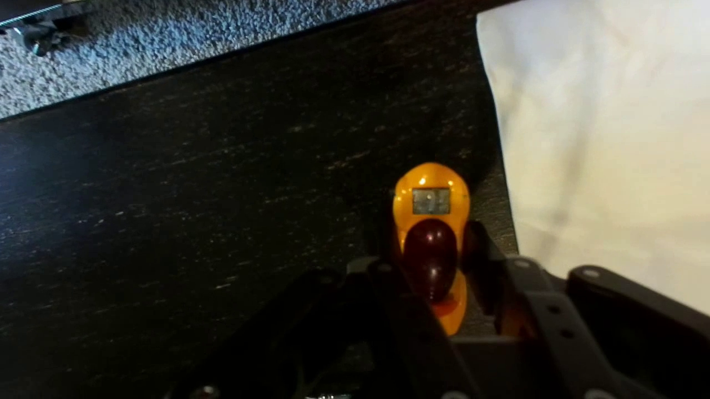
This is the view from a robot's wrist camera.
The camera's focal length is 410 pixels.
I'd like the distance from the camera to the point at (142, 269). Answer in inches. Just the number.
8.5
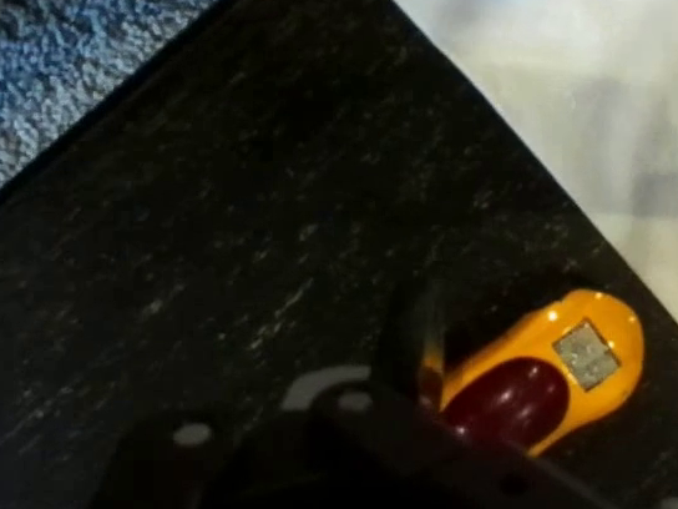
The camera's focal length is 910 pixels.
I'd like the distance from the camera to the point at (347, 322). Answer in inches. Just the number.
8.6
